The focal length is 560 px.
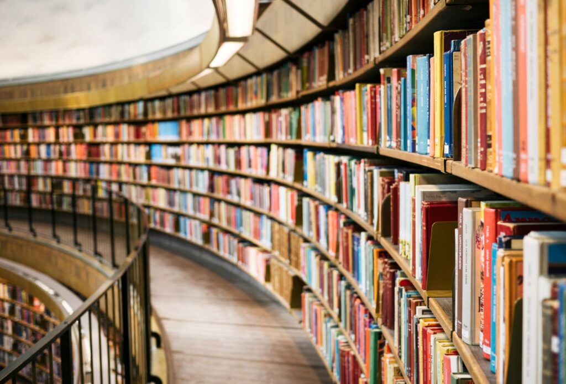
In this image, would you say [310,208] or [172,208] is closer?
[310,208]

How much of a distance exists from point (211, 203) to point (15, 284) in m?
3.35

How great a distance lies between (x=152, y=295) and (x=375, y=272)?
3.89 meters

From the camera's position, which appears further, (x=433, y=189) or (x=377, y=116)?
(x=377, y=116)

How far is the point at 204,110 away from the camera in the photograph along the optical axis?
6617 millimetres

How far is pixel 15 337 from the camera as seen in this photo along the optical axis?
25.8ft

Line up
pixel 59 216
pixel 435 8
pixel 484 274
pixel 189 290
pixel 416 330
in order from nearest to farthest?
1. pixel 484 274
2. pixel 435 8
3. pixel 416 330
4. pixel 189 290
5. pixel 59 216

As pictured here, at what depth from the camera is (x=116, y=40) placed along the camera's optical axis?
8930 mm

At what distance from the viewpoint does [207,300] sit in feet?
18.3

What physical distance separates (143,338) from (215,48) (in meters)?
2.02

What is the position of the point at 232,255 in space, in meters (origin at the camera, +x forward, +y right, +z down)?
(6.03, -0.54, 0.69)

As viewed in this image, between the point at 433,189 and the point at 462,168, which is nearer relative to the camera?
the point at 462,168

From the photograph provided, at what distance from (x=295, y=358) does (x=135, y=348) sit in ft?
5.35

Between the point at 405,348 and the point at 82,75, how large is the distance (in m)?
9.54

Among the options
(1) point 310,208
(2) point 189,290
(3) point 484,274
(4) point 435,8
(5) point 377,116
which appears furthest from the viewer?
(2) point 189,290

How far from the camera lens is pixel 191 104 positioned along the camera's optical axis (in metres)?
6.94

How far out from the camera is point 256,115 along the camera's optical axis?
5.21m

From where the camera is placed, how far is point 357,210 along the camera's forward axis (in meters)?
2.71

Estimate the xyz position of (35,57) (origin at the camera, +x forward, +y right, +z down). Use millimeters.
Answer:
(10094, -4473, -2429)

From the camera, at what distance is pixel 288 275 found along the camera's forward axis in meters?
4.41

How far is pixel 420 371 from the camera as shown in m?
1.68

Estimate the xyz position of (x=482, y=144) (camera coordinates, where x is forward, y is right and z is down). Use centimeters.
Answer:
(115, 41, -10)

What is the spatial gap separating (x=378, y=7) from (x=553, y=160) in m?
1.65
